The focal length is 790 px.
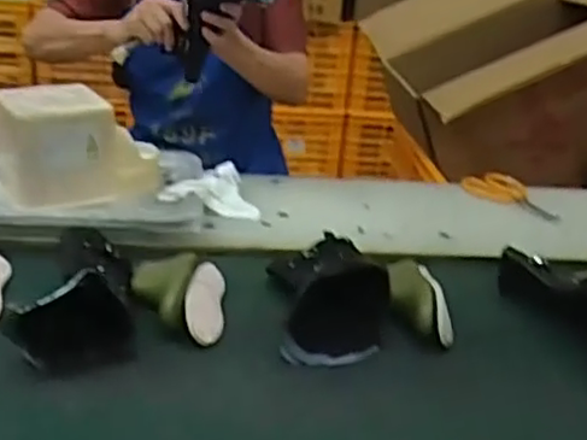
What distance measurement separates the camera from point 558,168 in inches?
68.58

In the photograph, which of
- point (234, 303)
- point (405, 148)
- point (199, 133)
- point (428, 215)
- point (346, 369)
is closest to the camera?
point (346, 369)

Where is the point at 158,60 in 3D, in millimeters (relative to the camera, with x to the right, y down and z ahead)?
(-261, -308, 1520)

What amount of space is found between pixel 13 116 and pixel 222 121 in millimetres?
539

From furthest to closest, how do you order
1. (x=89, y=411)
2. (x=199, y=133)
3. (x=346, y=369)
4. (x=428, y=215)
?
(x=199, y=133) → (x=428, y=215) → (x=346, y=369) → (x=89, y=411)

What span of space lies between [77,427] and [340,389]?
29.2 cm

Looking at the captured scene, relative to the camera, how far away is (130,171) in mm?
1246

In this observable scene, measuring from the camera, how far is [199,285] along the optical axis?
1.033m

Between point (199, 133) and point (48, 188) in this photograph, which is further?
point (199, 133)

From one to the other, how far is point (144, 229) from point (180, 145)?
43.1 cm

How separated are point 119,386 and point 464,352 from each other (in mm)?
432

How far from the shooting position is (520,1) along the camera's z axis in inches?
76.63

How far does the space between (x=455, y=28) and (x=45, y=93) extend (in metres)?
1.088

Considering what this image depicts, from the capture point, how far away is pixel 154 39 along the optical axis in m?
1.296

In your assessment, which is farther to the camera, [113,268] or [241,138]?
[241,138]

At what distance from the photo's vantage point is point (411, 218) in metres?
1.266

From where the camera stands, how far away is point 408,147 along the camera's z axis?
184.3cm

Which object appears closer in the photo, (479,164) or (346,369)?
(346,369)

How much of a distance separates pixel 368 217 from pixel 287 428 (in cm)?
50.5

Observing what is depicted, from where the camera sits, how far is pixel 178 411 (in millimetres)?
836

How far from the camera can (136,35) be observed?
1303mm

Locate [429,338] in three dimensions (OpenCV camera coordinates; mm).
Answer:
(174, 151, 1009)

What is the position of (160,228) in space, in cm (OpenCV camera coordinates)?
(-19.7, 1.2, 116.6)
